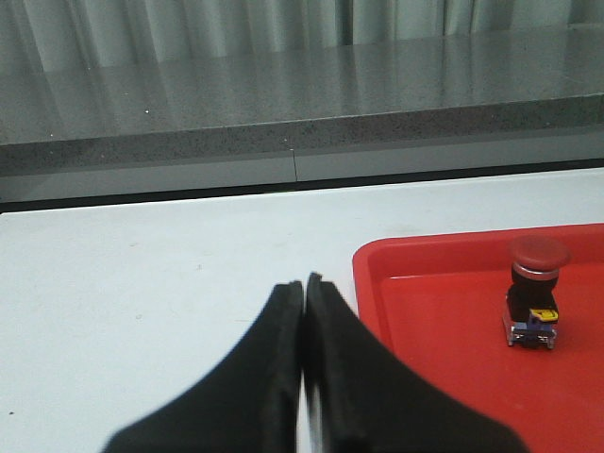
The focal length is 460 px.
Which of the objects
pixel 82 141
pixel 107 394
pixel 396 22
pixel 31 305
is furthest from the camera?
pixel 396 22

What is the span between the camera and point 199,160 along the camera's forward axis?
0.615 metres

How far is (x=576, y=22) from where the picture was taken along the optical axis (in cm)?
115.0

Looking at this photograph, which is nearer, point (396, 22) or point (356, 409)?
point (356, 409)

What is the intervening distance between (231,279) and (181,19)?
88.6cm

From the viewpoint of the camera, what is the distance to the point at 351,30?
1165 mm

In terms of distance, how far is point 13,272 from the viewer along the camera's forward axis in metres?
0.505

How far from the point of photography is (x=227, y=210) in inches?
23.29

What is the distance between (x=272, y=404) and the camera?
0.065 meters

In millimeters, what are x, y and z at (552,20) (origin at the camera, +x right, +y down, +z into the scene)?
(609, -452, 1137)

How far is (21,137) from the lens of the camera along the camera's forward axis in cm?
63.4

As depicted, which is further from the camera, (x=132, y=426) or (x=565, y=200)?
(x=565, y=200)

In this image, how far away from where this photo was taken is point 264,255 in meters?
0.489

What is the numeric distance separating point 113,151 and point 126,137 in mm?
29

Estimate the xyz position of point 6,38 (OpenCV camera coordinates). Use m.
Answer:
(-0.716, -0.404, 1.125)

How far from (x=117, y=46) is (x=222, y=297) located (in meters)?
0.920

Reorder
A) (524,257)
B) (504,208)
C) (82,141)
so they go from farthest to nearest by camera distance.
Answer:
(82,141) > (504,208) > (524,257)

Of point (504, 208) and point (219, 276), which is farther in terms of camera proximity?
point (504, 208)

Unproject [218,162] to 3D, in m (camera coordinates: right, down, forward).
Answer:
(-0.113, -0.057, 0.620)

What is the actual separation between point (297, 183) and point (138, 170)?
21.6 centimetres

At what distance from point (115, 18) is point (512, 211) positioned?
1.000 m

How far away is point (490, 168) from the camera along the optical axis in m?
0.615

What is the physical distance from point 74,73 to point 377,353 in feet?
4.005
